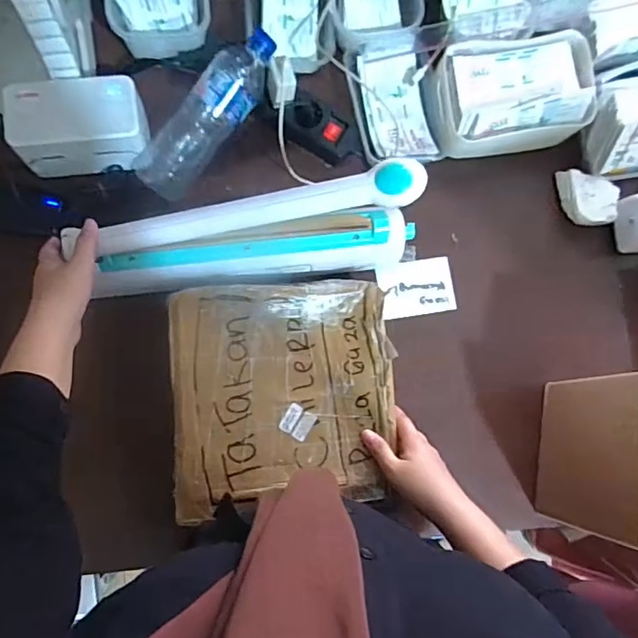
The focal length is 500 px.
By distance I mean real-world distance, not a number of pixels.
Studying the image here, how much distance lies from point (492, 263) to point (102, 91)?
21.81 inches

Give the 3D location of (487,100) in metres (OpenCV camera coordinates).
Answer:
(0.222, -0.287, 0.686)

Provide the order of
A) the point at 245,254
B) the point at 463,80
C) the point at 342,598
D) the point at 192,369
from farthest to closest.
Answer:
the point at 463,80, the point at 245,254, the point at 192,369, the point at 342,598

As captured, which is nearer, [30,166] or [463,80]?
[30,166]

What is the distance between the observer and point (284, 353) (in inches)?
23.22

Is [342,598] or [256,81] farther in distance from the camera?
[256,81]

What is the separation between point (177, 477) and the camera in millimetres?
533

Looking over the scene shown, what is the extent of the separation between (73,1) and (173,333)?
438mm

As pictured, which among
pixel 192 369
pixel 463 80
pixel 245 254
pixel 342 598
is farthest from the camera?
pixel 463 80

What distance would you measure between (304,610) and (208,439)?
347mm

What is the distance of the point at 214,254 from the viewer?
612 mm

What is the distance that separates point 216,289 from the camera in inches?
22.73

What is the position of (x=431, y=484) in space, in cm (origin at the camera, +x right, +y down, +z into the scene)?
(11.5, 17.0, 50.8)

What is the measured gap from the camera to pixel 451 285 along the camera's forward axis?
2.304ft

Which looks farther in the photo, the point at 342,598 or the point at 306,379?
the point at 306,379

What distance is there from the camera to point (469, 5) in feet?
2.276

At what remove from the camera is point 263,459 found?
0.551 metres

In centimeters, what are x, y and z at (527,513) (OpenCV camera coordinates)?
(28.2, 26.4, 67.2)

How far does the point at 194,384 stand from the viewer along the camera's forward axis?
0.555 m

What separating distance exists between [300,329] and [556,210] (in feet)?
1.386

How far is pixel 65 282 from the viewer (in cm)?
49.4

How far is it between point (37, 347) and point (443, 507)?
410 mm

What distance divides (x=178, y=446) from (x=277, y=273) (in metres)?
0.244
